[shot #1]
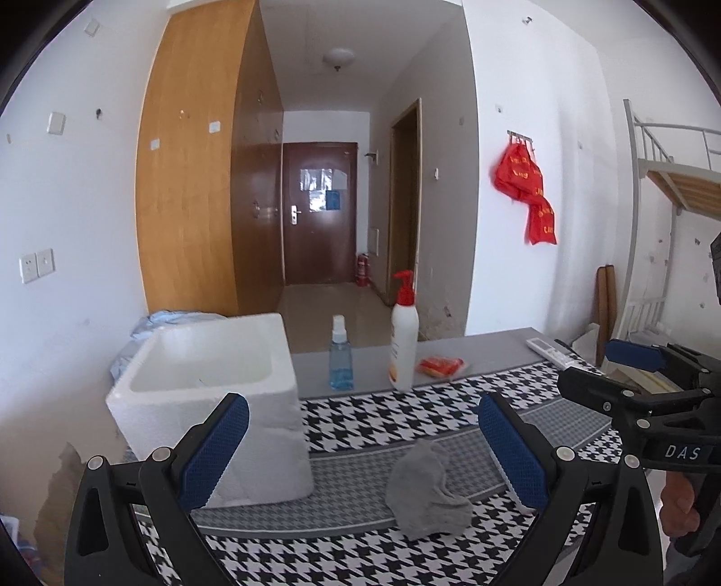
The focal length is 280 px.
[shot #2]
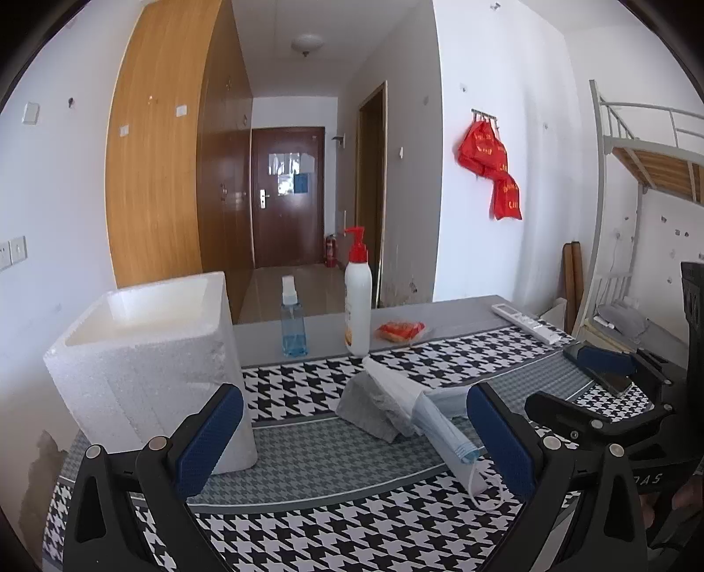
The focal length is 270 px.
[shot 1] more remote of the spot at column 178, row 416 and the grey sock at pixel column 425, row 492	grey sock at pixel column 425, row 492
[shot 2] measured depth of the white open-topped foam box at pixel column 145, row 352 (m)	0.15
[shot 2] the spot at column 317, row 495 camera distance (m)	0.21
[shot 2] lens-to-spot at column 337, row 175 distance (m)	3.45
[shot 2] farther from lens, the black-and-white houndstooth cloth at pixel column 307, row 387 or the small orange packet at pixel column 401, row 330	small orange packet
